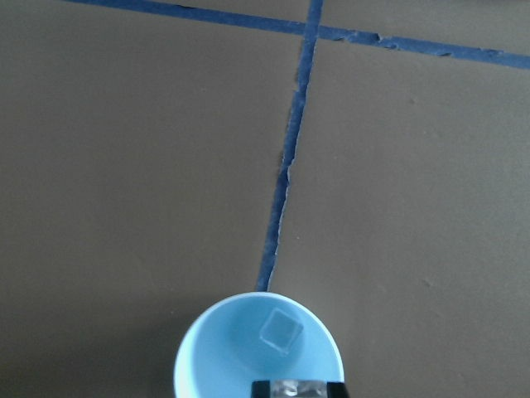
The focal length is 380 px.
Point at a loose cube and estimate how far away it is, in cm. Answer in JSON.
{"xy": [280, 332], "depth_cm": 24.9}
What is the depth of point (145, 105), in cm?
28.0
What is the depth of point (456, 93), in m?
0.268
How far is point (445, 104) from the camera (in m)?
0.268
